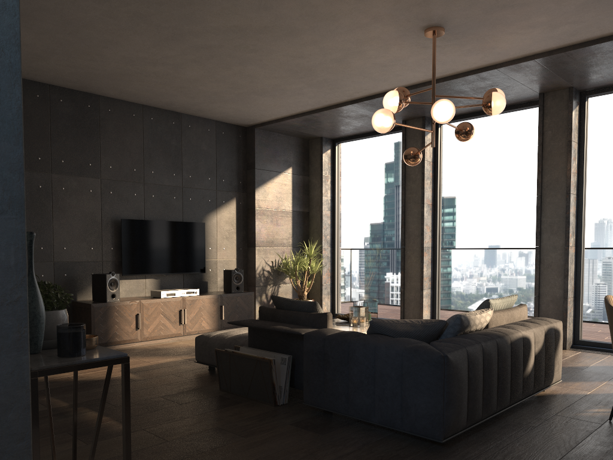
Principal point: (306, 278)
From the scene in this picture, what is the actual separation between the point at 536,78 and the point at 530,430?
159 inches

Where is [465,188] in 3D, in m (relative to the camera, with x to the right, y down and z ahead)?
(2.18, -1.23, 7.26)

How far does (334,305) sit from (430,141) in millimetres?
3087

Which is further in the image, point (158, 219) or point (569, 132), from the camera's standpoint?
point (158, 219)

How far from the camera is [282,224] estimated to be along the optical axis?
8.50m

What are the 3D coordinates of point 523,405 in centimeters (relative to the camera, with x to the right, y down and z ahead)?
(161, 95, 393)

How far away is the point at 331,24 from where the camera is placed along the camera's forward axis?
4.47 metres

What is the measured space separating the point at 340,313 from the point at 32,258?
7.40m

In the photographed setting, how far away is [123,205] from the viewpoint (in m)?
6.75

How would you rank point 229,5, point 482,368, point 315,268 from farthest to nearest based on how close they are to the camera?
point 315,268 > point 229,5 > point 482,368

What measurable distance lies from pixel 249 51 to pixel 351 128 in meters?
3.21

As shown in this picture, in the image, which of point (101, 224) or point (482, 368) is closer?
point (482, 368)

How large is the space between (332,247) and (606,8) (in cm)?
536

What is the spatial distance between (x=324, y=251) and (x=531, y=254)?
3.30 meters

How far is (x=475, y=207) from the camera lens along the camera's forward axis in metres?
7.17

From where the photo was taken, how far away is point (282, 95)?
6499 millimetres

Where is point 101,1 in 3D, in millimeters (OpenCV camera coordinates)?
(-1570, -2120, 4048)

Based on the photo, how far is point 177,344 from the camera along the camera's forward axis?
21.4ft

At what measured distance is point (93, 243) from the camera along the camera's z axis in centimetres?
648

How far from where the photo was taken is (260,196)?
26.8ft

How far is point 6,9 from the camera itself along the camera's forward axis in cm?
132

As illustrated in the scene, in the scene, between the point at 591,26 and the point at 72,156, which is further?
the point at 72,156

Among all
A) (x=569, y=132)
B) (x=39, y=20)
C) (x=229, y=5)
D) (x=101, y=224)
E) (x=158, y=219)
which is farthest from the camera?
(x=158, y=219)
